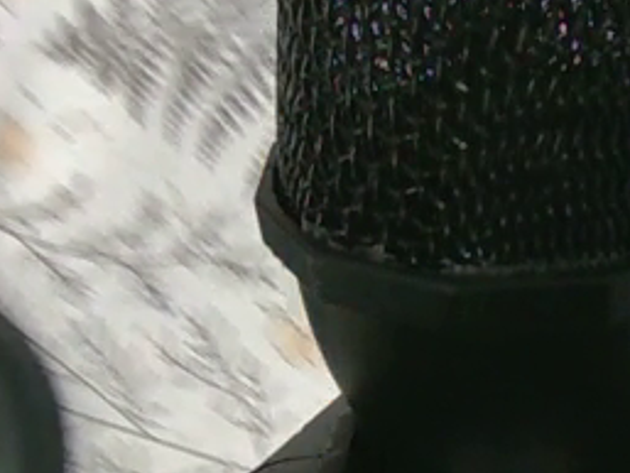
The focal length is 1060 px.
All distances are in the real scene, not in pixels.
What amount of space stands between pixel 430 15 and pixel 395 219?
0.058 ft

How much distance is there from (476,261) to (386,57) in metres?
0.019

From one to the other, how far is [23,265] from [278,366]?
0.275 feet

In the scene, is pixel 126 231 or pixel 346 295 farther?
pixel 126 231

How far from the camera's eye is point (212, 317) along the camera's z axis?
311mm

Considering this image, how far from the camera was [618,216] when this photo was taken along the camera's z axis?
0.090 metres

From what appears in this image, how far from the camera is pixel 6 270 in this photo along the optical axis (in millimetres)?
334

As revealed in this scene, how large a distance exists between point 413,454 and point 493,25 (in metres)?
0.044

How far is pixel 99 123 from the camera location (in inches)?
13.04

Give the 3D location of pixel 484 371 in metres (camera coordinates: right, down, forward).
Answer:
(0.016, 0.012, 0.096)

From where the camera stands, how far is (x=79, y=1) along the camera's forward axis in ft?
1.114

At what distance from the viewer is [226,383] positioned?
30.7 cm

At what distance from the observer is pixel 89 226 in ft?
1.074

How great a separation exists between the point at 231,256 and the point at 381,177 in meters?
0.221

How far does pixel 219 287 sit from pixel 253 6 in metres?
0.083

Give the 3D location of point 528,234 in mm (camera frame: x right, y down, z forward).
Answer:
(19, 0, 90)

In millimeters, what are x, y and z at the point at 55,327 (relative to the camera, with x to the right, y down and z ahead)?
(-73, 27, 326)

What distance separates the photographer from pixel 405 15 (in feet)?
0.299

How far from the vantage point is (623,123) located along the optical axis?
89 mm
